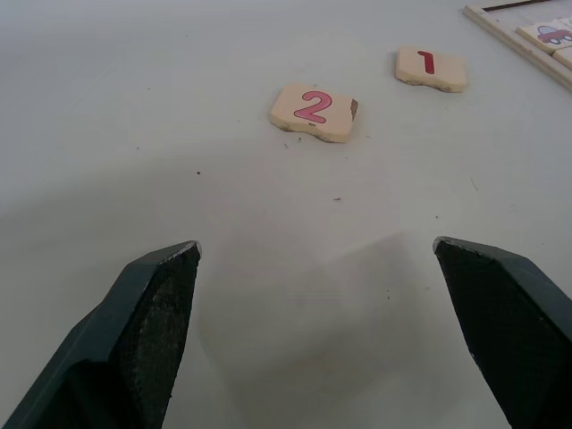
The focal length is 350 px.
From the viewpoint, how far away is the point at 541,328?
0.060 m

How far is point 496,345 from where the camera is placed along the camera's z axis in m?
0.073

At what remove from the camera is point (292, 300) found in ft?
0.340

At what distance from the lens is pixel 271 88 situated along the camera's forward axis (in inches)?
6.17

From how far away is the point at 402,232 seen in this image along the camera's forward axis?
0.120 metres

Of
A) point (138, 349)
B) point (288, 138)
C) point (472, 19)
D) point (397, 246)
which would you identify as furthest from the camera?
point (472, 19)

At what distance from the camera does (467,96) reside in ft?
0.551

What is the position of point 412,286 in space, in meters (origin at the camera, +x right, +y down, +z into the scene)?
(0.039, 0.022, 0.108)

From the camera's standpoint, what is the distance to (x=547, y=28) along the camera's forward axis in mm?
204

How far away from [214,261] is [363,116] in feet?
0.298

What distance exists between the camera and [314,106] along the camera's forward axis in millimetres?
149

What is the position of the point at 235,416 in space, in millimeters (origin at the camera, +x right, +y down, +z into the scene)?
(-12, 49, 85)

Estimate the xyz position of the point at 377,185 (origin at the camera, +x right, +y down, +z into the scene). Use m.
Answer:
(0.034, -0.011, 0.132)

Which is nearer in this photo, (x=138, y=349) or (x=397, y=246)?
(x=138, y=349)

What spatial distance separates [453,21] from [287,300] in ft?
0.660

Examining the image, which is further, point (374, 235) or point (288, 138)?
point (288, 138)

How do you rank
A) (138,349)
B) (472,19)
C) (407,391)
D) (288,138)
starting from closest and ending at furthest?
1. (138,349)
2. (407,391)
3. (288,138)
4. (472,19)

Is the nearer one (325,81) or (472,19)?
(325,81)

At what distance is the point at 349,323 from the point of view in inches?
3.98

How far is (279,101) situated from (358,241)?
0.234ft

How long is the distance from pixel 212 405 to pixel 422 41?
0.199 metres

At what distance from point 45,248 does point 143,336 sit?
0.063 metres
